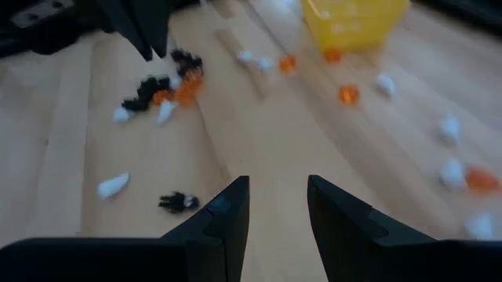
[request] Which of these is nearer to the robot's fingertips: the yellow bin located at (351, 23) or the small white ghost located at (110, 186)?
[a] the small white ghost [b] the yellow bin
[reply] [a]
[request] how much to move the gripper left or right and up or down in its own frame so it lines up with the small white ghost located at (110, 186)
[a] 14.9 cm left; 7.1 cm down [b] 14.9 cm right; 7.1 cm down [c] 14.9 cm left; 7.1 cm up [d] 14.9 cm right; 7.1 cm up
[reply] [a]
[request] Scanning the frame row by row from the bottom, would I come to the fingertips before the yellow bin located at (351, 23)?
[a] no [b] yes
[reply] [b]
